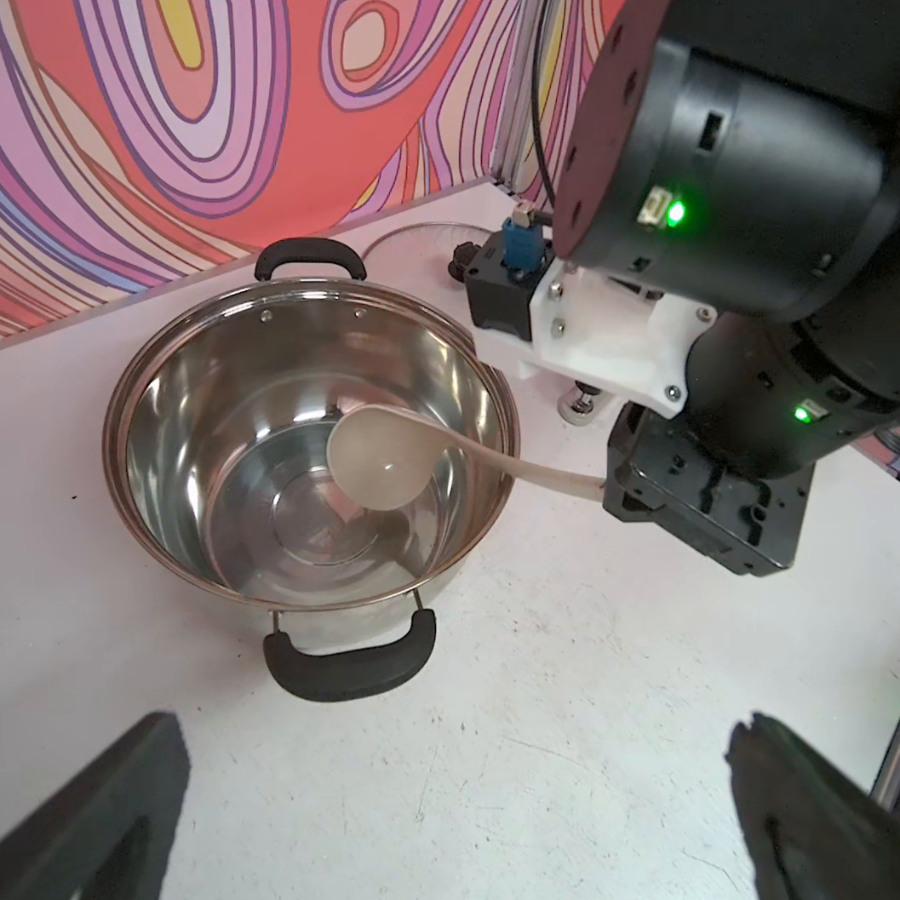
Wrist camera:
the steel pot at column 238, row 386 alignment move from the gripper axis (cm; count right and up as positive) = -17, -8
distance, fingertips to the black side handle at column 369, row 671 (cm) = 19
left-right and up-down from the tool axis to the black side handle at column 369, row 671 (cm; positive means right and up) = -4, -13
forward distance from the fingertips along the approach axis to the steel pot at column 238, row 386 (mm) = 338
